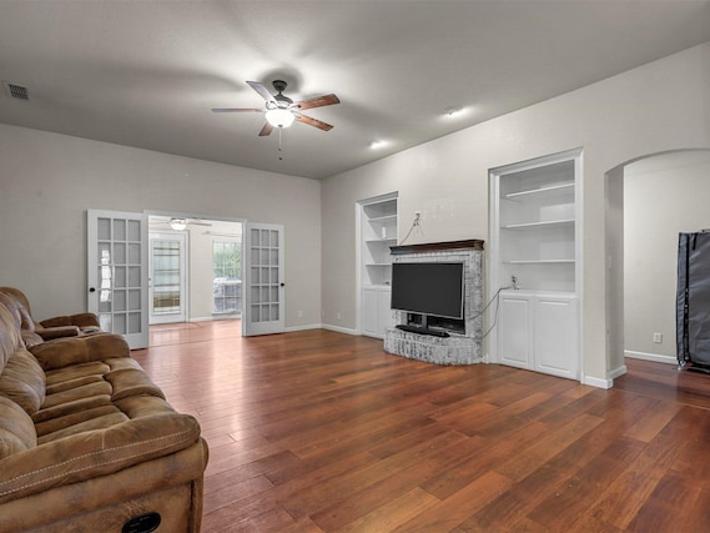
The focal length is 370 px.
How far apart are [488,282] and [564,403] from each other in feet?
5.98

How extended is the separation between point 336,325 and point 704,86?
600cm

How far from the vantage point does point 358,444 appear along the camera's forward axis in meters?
2.57

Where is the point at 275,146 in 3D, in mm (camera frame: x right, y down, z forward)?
(-1233, -1839, 5696)

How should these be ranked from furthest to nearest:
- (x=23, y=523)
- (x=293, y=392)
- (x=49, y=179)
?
(x=49, y=179)
(x=293, y=392)
(x=23, y=523)

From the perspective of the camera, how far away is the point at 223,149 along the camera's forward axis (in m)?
5.79

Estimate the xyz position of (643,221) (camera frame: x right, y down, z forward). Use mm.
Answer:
(4026, -630, 5371)

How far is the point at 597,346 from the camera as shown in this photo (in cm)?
394

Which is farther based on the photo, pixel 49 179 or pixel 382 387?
pixel 49 179

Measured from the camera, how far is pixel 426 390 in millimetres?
3758

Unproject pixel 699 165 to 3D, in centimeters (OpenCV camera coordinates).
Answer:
(436, -128, 489)

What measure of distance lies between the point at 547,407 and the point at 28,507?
3.51 metres

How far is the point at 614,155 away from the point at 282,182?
538 centimetres

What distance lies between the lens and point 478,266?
16.1 ft

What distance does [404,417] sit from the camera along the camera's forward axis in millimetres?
3052

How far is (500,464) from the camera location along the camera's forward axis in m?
2.33

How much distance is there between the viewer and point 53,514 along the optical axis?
3.76ft

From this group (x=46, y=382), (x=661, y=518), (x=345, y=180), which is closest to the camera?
(x=661, y=518)

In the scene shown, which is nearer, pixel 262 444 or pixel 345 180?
pixel 262 444

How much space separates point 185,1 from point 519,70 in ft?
9.73

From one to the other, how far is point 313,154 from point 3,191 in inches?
167

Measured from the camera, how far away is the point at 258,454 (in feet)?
7.94

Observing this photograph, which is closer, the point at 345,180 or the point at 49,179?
the point at 49,179
